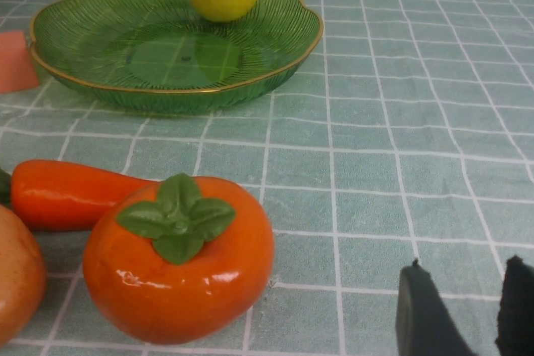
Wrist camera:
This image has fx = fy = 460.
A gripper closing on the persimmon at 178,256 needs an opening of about 8.8 cm.
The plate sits 43.6 cm from the camera.
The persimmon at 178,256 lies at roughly 19.5 cm from the camera.
